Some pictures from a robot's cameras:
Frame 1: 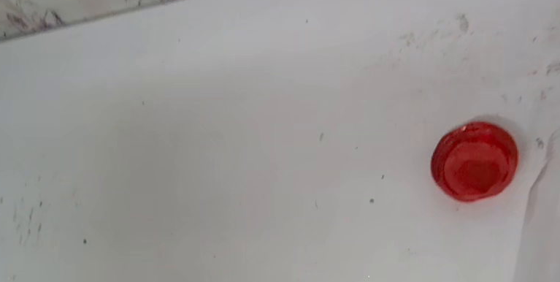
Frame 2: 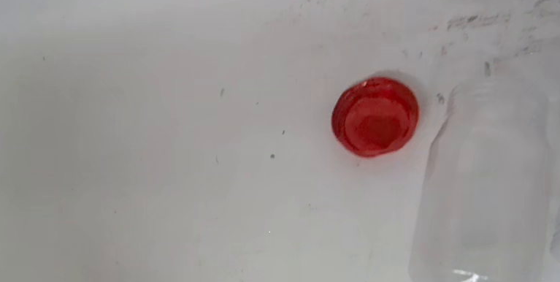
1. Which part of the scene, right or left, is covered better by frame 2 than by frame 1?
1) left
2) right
2) right
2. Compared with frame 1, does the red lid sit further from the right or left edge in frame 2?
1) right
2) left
1) right
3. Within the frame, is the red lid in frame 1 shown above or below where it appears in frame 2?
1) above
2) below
2) below
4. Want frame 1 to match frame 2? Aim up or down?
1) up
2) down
2) down
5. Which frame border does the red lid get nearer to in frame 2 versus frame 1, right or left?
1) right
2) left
2) left
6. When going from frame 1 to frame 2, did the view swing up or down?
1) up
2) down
2) down
